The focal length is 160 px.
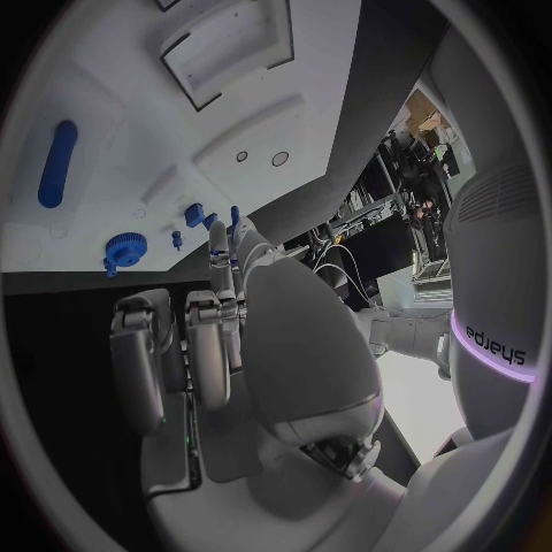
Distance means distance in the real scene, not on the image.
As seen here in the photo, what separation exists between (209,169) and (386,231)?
1356 millimetres

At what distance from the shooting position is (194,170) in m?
0.130

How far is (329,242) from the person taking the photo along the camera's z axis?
1.016 meters

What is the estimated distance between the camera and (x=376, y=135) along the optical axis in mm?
187

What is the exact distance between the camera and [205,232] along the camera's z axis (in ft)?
0.858

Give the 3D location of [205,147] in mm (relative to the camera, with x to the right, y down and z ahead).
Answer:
(-60, -92, 113)

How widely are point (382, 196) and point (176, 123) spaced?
1.501m

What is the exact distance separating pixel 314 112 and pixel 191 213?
16.8 cm

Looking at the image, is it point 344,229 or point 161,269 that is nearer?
point 161,269

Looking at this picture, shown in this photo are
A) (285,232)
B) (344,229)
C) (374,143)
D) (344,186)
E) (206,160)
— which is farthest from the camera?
(344,229)

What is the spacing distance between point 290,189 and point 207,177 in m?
0.157

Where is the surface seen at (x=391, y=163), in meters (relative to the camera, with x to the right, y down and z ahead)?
(0.978, -0.732, 0.909)

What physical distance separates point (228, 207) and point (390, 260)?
134.9 centimetres

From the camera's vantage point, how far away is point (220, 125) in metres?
0.102

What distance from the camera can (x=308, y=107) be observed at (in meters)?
0.115

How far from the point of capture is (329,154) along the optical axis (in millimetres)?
204

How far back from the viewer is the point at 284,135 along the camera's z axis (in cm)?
13.8

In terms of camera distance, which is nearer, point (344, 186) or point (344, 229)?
point (344, 186)

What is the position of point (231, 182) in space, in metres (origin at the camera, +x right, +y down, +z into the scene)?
(-0.049, -0.091, 0.172)

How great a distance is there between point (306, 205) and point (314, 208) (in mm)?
64

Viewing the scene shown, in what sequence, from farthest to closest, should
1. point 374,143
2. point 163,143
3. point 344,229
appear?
point 344,229 > point 374,143 > point 163,143

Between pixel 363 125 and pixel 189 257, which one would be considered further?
pixel 189 257

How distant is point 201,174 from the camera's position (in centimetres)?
13.8
